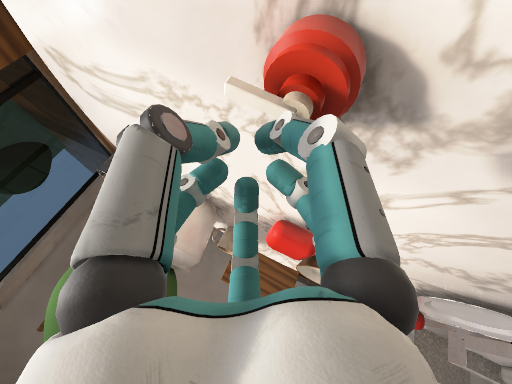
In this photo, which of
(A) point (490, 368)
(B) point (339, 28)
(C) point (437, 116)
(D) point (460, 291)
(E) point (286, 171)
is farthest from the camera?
(A) point (490, 368)

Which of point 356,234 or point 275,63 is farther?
point 275,63

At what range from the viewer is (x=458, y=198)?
0.891 ft

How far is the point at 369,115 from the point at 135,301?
0.26m

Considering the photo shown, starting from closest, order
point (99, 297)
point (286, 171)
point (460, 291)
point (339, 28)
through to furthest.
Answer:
point (99, 297) < point (286, 171) < point (339, 28) < point (460, 291)

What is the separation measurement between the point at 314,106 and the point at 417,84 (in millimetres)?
96

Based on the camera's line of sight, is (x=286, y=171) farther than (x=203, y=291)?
No

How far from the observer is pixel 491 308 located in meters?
0.50

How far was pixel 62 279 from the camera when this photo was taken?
521mm

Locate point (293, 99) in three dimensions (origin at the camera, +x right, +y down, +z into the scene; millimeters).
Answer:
(30, -74, 168)

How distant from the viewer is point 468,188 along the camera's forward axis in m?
0.25

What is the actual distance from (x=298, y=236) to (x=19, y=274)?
3.76 meters

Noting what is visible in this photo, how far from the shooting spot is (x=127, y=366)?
29 millimetres

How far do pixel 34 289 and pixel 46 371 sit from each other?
4.02 metres

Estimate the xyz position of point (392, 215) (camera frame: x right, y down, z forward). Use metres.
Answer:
(0.231, 0.040, 0.359)

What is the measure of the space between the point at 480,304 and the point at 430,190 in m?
0.47

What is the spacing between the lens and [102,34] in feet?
0.95

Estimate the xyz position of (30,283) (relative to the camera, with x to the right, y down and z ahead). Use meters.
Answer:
(-2.875, 1.167, 2.696)

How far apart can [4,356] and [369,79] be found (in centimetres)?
416.4

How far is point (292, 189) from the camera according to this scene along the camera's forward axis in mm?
134

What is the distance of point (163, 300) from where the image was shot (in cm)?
4.1

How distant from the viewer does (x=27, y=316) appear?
2558mm

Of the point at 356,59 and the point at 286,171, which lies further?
the point at 356,59
